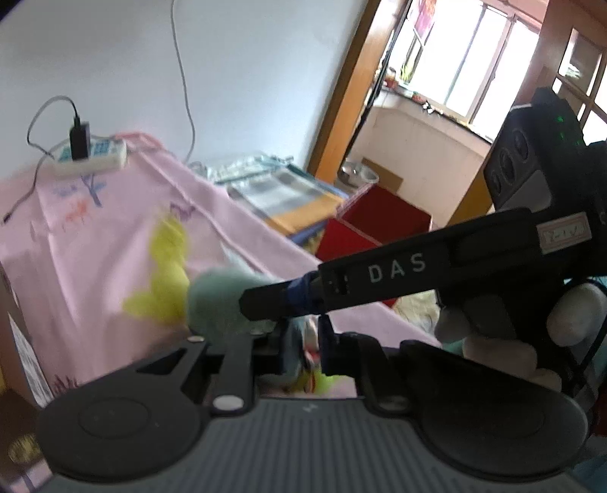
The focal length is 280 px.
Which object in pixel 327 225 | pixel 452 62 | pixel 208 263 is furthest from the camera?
pixel 452 62

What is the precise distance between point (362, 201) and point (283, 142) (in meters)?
0.614

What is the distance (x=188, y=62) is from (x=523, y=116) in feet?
2.497

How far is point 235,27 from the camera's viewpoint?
0.589 metres

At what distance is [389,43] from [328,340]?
1687mm

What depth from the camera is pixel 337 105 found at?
126.5 centimetres

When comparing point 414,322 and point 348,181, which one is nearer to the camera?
point 414,322

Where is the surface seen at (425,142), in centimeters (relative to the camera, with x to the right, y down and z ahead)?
(97.6, -95.7, 221.5)

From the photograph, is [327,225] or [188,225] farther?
[327,225]

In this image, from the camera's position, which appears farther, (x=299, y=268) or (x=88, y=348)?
(x=299, y=268)

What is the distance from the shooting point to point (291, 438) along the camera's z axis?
0.158ft

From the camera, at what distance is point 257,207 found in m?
0.644

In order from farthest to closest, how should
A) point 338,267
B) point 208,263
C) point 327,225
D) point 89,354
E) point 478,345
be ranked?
point 327,225
point 208,263
point 89,354
point 478,345
point 338,267

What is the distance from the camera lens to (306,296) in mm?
116

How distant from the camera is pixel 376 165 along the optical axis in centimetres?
257.1

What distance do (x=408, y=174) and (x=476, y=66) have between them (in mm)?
1243

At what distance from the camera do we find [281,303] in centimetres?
12.5

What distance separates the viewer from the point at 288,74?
91.3 centimetres

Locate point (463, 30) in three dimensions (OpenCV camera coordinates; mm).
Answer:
(1308, -1929, 1621)

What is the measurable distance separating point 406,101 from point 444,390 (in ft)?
8.240

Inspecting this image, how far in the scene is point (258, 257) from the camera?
0.386 metres

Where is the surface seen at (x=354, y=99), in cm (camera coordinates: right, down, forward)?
(21.6, -80.4, 133.0)

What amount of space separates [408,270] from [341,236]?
1.411 ft
